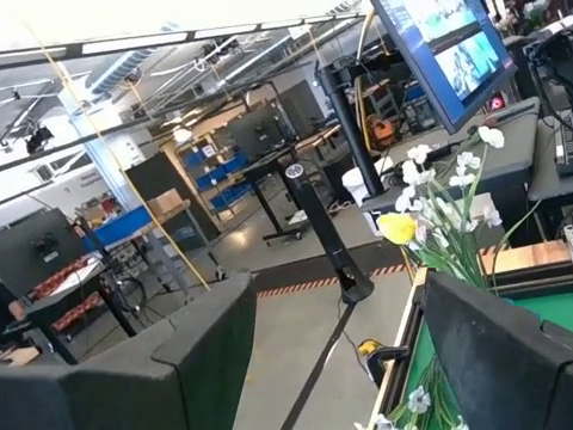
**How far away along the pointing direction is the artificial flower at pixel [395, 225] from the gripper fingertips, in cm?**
31.2 cm forward.

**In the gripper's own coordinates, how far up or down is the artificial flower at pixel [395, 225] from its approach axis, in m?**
You'd move 0.101 m down.

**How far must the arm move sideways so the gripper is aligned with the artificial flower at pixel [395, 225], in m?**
Best guess: 0.088 m to the right.

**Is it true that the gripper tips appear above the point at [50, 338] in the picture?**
Yes.

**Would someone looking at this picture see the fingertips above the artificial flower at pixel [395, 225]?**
No.

